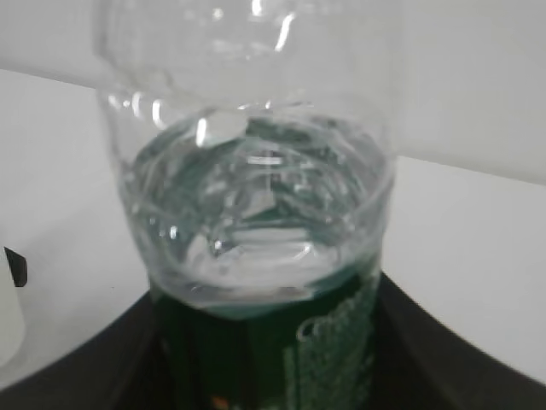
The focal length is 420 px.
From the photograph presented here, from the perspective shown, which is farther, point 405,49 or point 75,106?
point 75,106

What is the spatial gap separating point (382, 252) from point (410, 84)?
0.206m

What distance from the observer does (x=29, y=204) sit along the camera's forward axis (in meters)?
0.453

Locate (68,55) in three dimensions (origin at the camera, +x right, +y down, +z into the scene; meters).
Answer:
(-0.330, -0.213, 0.675)

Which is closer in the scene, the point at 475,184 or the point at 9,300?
the point at 9,300

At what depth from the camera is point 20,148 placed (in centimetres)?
55.5

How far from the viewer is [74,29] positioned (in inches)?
25.07

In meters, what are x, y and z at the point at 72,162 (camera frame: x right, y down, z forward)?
(-0.251, -0.033, 0.523)

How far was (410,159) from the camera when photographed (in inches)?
20.66

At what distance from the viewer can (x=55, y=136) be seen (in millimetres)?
580

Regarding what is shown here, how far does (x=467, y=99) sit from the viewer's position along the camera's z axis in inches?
18.18

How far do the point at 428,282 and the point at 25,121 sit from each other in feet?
1.929

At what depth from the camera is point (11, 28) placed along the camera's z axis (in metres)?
0.688

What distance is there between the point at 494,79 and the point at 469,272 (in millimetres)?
208

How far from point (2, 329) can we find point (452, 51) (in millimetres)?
476

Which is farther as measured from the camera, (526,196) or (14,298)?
(526,196)

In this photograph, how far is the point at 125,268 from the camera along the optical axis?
374 mm
